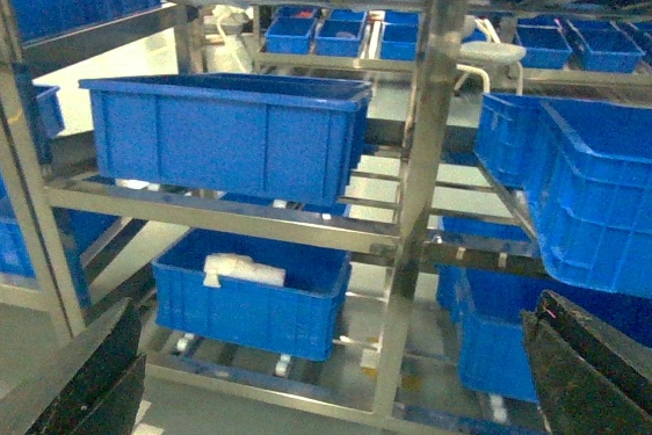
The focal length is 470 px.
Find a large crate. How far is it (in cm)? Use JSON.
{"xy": [287, 320], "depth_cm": 99.5}
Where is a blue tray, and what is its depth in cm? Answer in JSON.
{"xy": [263, 136], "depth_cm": 74.1}
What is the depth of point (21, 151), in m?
0.79
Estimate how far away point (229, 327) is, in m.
1.04
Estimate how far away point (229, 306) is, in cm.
101.7
